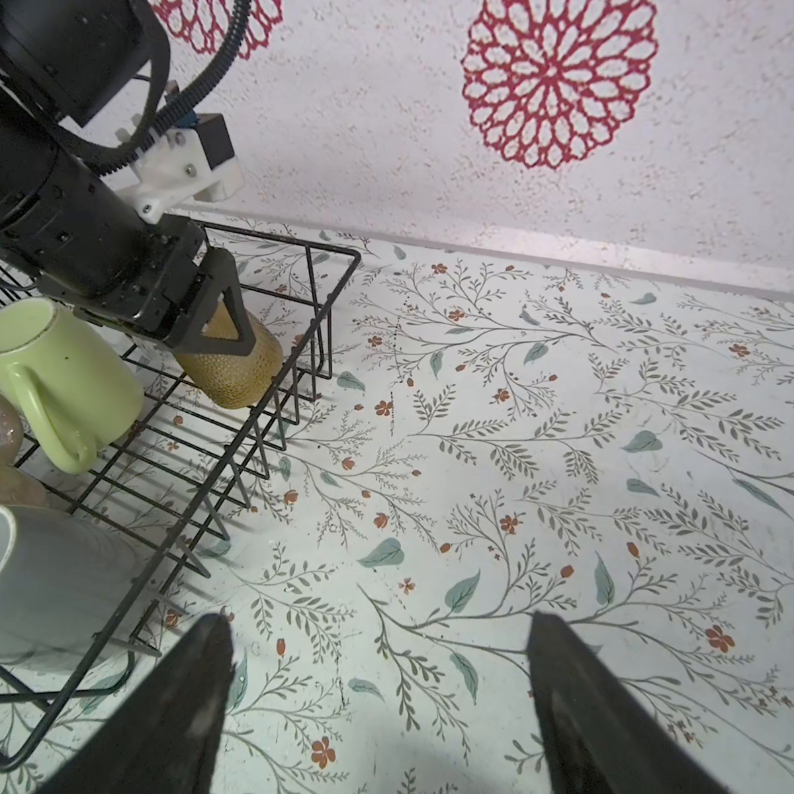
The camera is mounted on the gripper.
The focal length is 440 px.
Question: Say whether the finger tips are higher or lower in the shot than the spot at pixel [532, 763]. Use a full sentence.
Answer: In the shot, the finger tips appear higher than the spot at pixel [532, 763].

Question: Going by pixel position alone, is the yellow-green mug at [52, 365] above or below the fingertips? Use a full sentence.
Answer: The yellow-green mug at [52, 365] appears above the fingertips in the photo.

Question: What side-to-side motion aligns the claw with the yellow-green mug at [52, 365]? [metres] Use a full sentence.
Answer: The lateral move that lines the hand up with the yellow-green mug at [52, 365] is 0.234 metres to the left.

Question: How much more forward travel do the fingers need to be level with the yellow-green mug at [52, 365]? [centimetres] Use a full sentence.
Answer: Counting only the direction the gripper points, the yellow-green mug at [52, 365] is ahead of the jaw tips by 23.3 centimetres.

